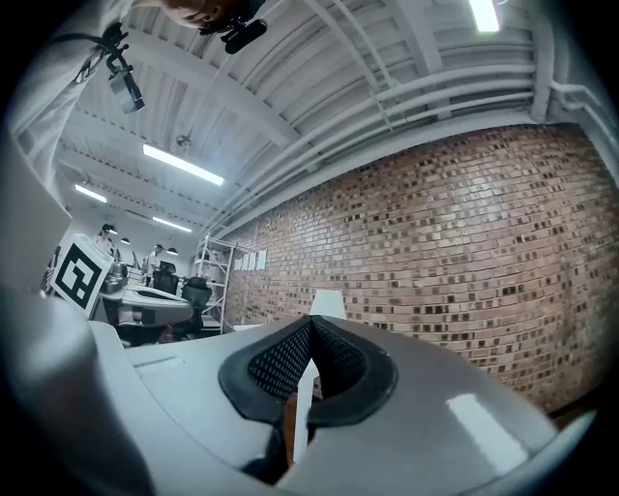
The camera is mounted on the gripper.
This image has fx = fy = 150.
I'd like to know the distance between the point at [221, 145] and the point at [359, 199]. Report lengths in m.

2.160 meters.

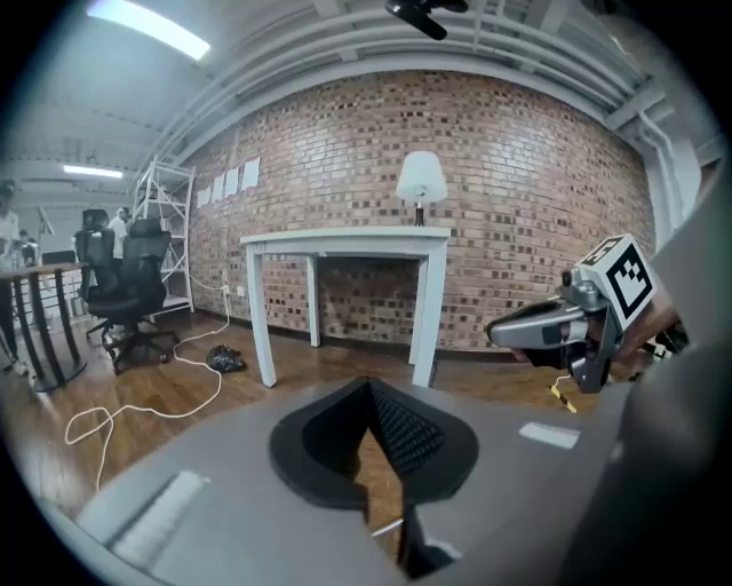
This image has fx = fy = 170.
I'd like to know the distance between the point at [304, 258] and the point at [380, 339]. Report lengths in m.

0.815 meters.

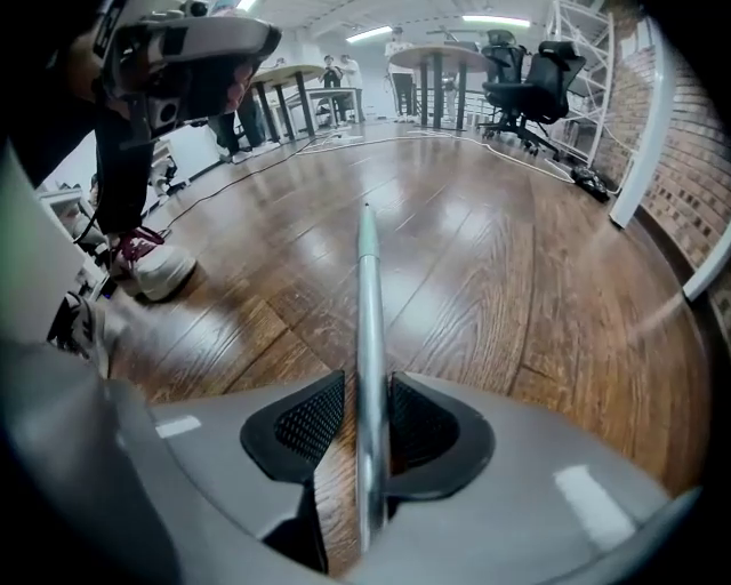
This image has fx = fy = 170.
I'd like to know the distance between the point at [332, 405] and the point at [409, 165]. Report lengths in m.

0.491 meters.

